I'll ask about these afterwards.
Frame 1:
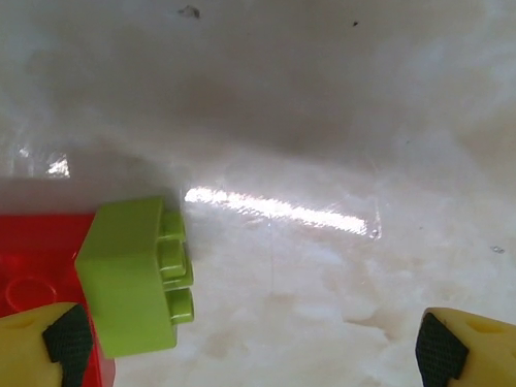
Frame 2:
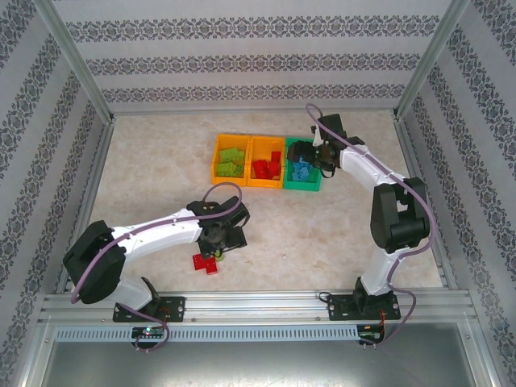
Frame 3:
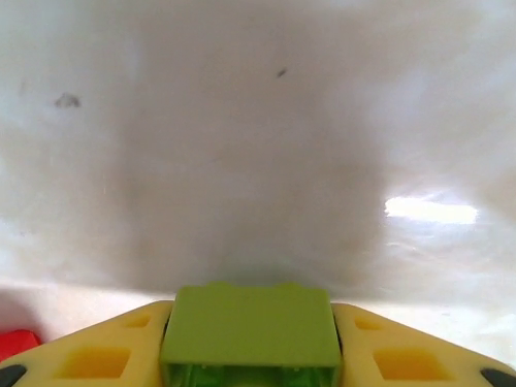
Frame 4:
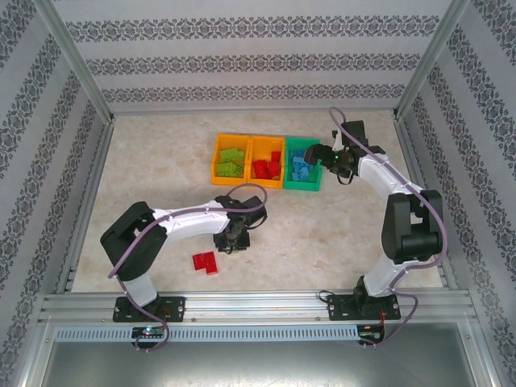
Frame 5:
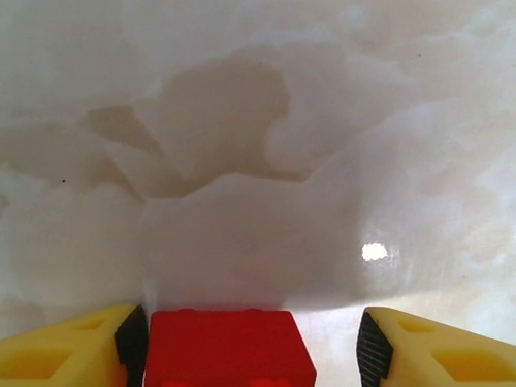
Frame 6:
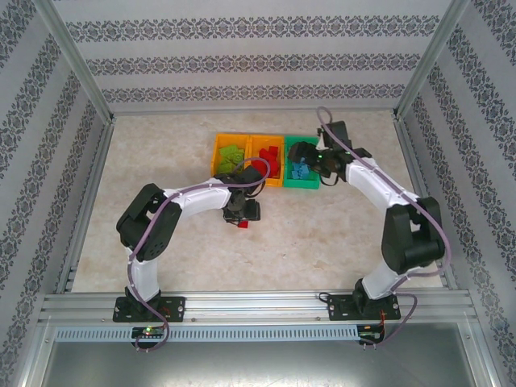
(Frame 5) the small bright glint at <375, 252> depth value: 10.0 centimeters.
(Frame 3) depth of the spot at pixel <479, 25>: 7.6 centimeters.
